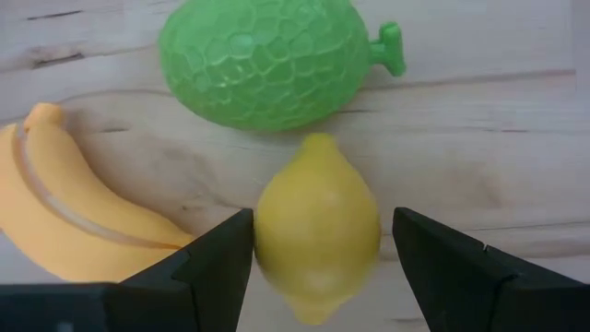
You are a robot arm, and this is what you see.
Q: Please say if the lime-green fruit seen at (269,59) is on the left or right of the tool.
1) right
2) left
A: 2) left
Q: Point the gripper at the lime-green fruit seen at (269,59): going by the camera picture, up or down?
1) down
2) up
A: 2) up
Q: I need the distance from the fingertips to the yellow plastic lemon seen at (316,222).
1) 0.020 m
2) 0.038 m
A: 1) 0.020 m
